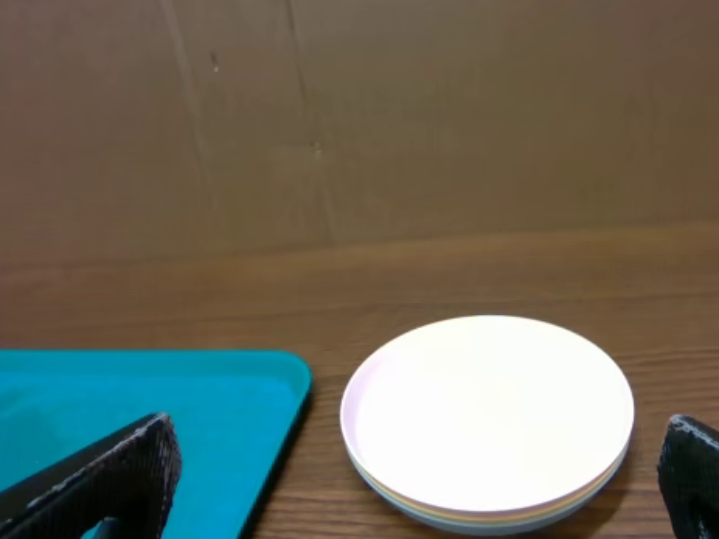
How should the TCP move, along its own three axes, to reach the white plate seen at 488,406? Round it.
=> Right by 5 centimeters / down by 17 centimeters / forward by 20 centimeters.
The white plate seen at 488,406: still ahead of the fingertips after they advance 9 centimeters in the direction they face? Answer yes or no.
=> Yes.
